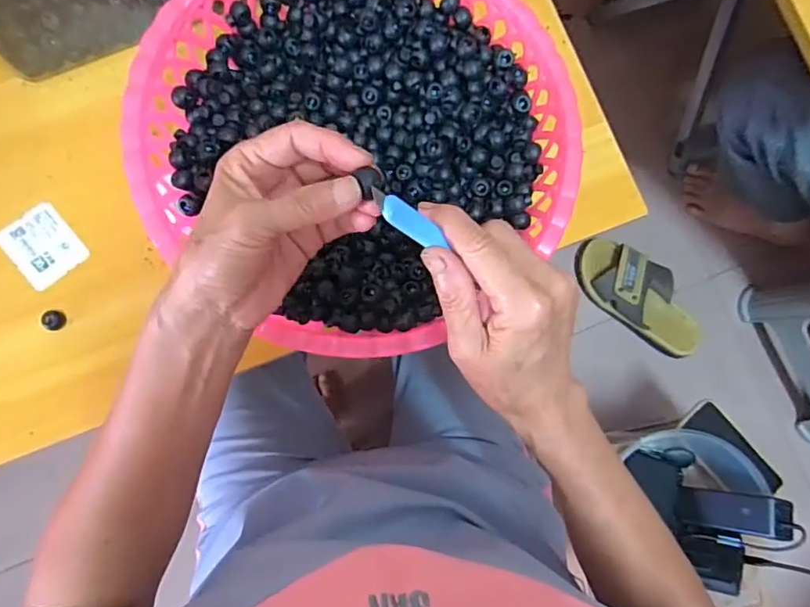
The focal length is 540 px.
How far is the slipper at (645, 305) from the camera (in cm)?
96.6
